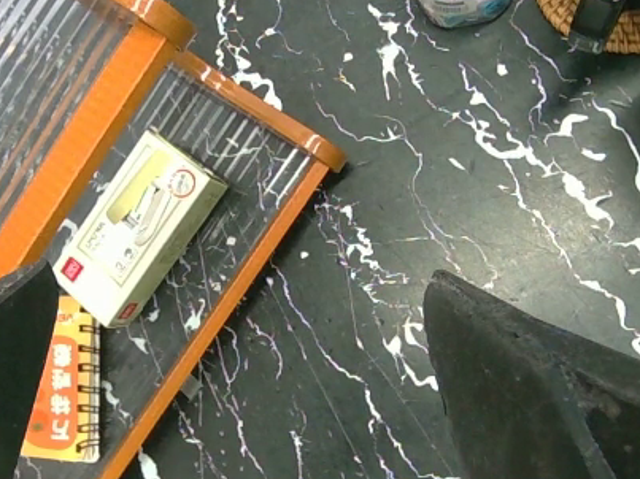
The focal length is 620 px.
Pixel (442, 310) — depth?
14.0 centimetres.
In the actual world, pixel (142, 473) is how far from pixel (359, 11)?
32.2 centimetres.
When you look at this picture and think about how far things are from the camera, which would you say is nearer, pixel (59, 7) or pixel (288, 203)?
Pixel (59, 7).
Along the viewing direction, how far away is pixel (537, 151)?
35.2 centimetres.
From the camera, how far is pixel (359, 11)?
38.9 centimetres.
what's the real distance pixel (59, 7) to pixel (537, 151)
25.6 centimetres.
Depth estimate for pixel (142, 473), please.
39.0 centimetres.
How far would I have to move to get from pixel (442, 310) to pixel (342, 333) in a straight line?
23.2 centimetres.
